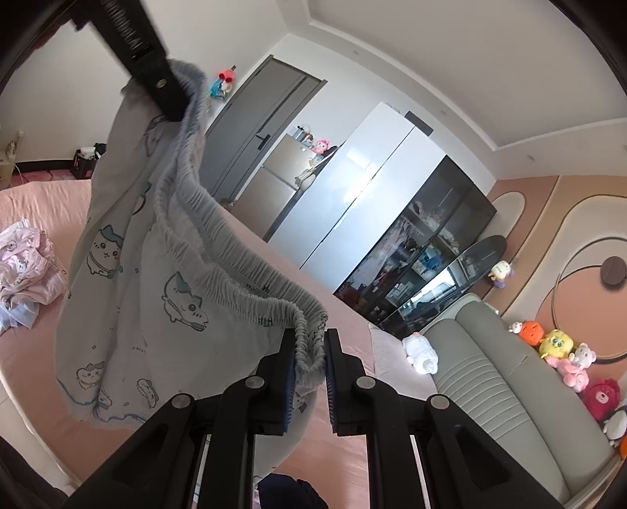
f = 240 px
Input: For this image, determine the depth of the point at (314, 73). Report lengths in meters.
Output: The point at (314, 73) sits about 2.025 m away.
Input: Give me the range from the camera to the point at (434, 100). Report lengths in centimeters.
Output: Somewhere near 182.6 cm.
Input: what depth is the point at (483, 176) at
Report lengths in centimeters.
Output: Depth: 216.3 cm.
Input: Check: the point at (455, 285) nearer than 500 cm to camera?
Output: yes
